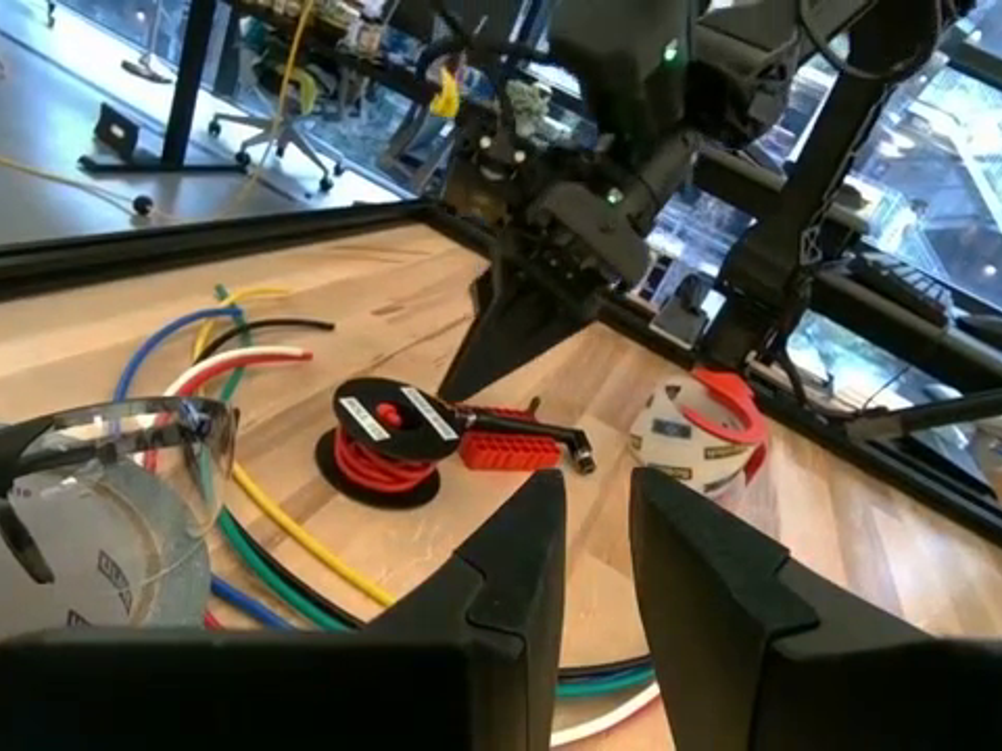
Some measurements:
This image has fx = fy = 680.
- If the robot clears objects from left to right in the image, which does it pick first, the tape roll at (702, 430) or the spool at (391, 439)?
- The spool.
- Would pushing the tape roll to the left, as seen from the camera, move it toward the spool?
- Yes.
